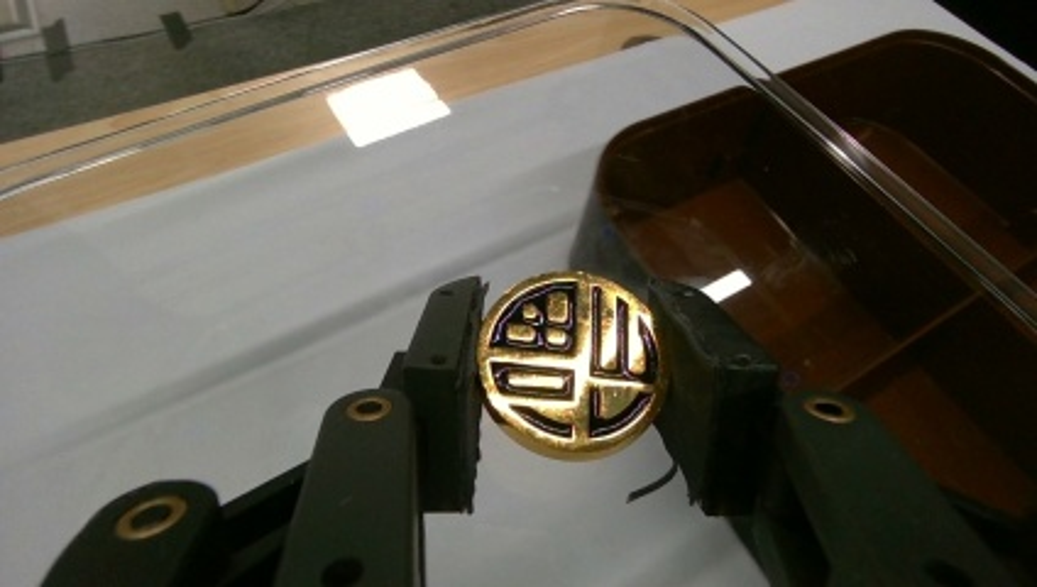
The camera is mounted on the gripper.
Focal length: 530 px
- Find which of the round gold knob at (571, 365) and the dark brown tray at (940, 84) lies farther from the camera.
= dark brown tray
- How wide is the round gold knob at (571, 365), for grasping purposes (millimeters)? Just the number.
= 30
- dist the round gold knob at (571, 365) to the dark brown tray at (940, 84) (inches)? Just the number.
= 13.0
